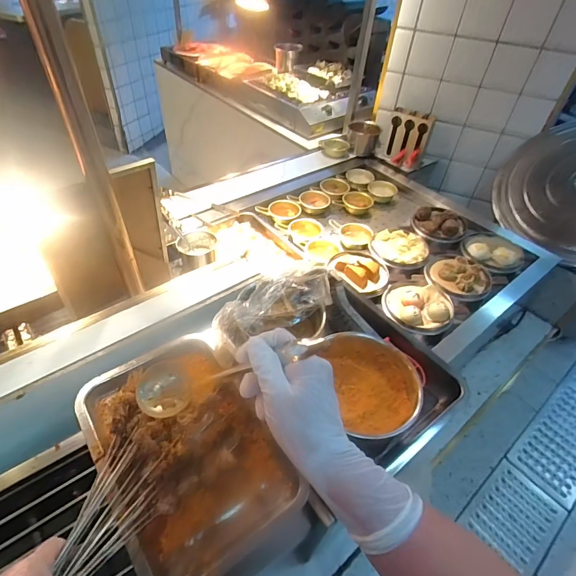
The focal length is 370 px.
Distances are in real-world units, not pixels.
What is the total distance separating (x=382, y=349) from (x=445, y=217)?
0.869 metres

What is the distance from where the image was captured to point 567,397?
1.657 metres

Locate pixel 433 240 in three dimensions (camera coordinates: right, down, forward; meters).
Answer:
(0.487, -0.158, 1.249)

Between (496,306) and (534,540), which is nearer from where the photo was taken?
(496,306)

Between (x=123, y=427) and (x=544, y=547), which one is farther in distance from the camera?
(x=544, y=547)

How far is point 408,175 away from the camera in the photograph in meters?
1.481

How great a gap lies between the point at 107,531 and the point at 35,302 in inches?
23.71

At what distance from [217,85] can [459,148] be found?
1226 millimetres

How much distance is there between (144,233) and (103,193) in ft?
0.478

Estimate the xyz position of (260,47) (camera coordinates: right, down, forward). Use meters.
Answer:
(-0.161, -1.423, 2.200)

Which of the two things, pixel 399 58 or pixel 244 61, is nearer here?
pixel 399 58

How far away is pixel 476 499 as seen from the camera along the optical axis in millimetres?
1353

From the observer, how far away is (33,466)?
478 millimetres

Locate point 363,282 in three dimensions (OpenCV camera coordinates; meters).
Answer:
(0.209, -0.016, 1.035)

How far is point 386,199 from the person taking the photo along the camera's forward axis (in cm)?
139.0

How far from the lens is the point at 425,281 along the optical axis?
1.050 metres

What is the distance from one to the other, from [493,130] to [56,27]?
136.5 centimetres

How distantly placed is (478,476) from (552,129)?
1.244m

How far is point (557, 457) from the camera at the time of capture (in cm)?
147.3

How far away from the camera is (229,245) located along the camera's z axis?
1.222 m

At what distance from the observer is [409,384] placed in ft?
1.607

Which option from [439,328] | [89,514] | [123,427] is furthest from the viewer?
[439,328]

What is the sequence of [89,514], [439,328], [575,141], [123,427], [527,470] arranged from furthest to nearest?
[527,470]
[575,141]
[439,328]
[123,427]
[89,514]
